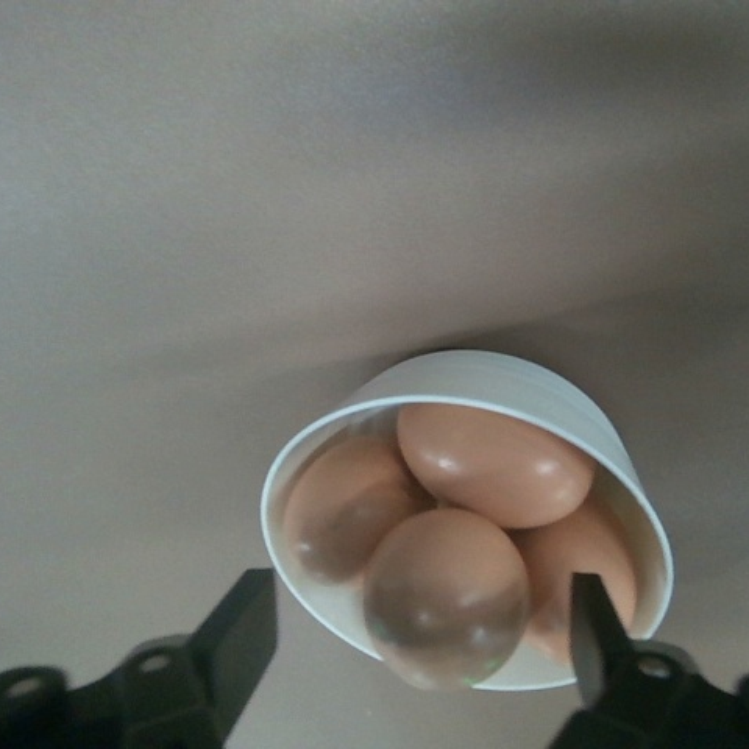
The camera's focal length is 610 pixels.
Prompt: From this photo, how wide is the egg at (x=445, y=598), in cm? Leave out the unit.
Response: 4.3

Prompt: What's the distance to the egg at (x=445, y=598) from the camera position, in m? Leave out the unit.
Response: 0.144

